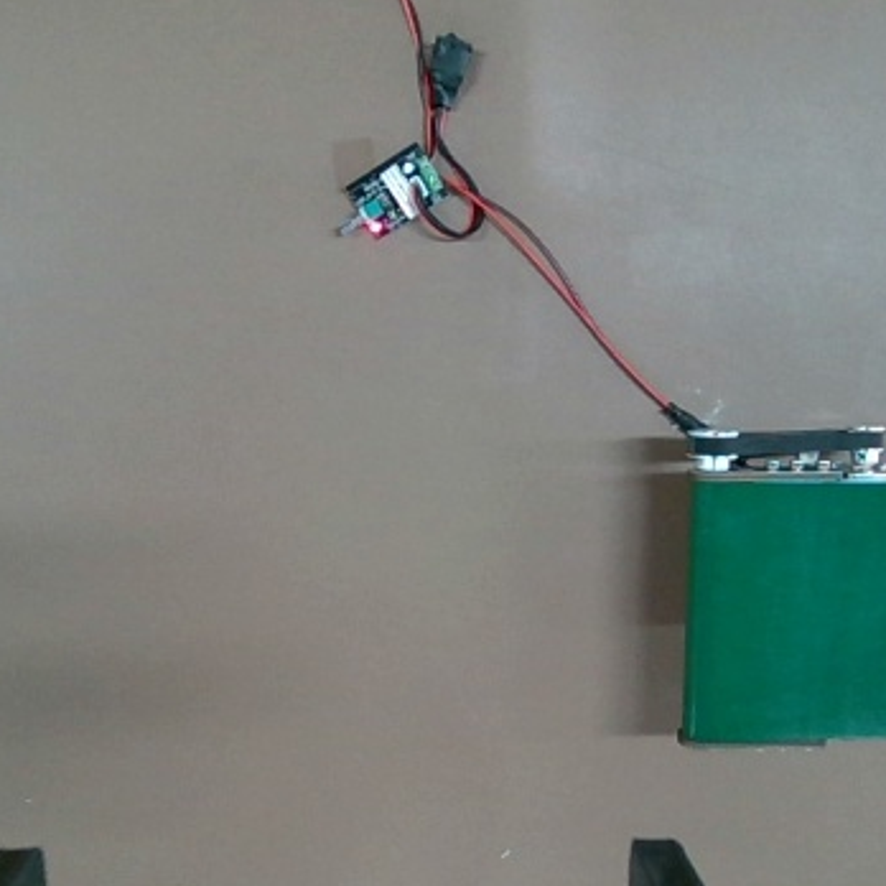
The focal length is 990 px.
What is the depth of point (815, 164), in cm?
58.1
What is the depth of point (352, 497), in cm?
60.0
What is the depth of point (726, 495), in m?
0.54
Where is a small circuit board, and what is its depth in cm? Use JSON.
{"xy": [403, 187], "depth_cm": 56.4}
